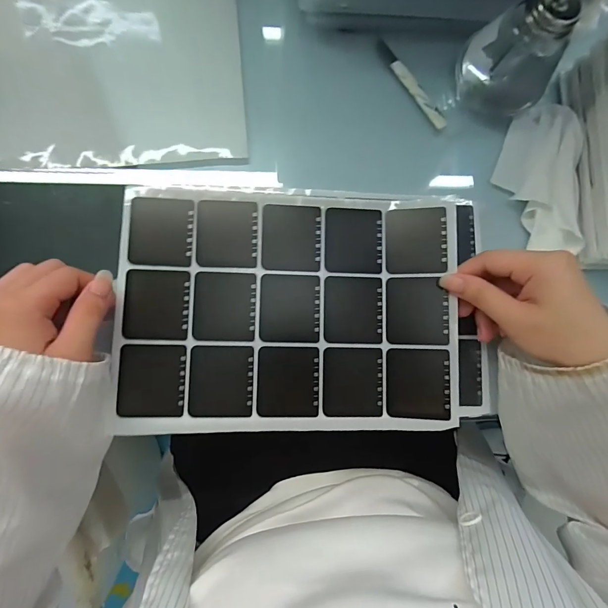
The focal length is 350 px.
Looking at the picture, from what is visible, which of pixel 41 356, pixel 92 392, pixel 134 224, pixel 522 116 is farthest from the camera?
pixel 522 116

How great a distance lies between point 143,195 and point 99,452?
203 mm

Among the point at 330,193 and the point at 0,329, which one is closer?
the point at 0,329

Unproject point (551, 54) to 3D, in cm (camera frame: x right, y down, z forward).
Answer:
(20.5, -20.6, 29.2)

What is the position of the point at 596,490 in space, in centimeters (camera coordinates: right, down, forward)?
(22.8, 14.5, 27.6)

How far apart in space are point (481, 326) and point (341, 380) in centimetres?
12.4

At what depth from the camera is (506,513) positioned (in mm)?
262

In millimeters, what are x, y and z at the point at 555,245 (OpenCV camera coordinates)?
(223, -52, 315)

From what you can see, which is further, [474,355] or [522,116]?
[522,116]

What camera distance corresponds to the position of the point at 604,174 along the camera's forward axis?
0.304 m

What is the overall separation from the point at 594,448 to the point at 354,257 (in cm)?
22.6

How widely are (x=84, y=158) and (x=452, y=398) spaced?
360mm

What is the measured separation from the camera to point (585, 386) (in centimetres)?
22.9

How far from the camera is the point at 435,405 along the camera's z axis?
0.283m

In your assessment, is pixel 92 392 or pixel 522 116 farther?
pixel 522 116

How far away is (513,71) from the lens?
0.309m

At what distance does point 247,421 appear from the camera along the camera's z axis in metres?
0.277

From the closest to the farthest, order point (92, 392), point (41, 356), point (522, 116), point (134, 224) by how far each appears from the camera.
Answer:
point (41, 356) → point (92, 392) → point (134, 224) → point (522, 116)

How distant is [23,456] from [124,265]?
0.142 metres

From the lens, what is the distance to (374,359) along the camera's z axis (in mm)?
293

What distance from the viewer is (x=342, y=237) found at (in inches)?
11.84

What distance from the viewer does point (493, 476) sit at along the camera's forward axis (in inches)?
12.57

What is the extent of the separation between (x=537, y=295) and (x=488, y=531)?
0.547 ft
